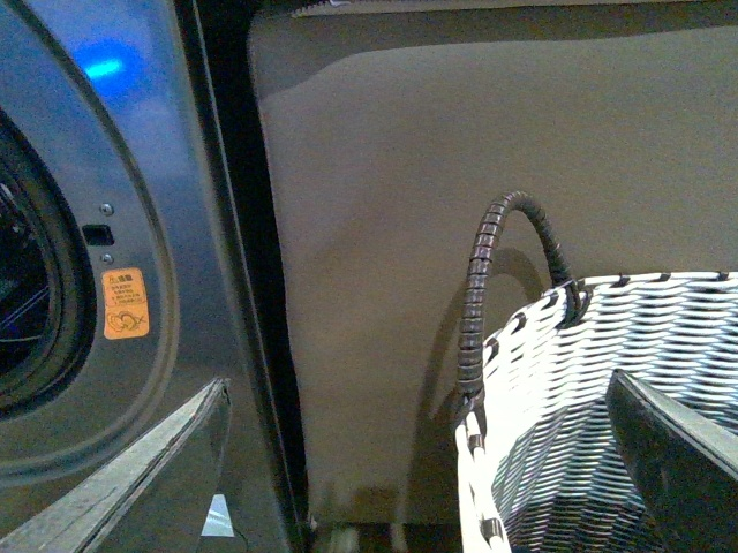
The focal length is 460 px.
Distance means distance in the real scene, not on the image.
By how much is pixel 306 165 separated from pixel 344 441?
0.265 m

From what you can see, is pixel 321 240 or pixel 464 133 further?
pixel 321 240

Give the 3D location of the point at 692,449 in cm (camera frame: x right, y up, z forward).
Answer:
(5.4, -2.8, 7.6)

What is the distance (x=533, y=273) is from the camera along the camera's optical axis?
0.336 metres

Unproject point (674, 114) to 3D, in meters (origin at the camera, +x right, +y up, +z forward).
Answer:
(0.187, 0.103, 0.279)

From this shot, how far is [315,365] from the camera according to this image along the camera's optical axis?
0.392 m

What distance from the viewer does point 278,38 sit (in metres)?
0.268

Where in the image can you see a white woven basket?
(600, 381)

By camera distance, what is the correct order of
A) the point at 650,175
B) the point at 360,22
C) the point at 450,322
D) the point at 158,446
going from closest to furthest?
the point at 158,446
the point at 360,22
the point at 650,175
the point at 450,322

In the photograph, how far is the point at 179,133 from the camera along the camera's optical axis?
10.89 inches

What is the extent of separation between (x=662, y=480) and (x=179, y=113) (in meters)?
0.286

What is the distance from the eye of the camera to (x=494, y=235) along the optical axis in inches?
8.48

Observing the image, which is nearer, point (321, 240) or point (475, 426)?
point (475, 426)

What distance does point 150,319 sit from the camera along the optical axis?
0.347 meters

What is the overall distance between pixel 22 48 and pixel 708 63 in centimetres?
39.0

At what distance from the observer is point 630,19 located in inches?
10.11

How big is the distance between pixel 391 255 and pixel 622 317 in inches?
6.86

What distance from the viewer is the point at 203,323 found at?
1.132ft
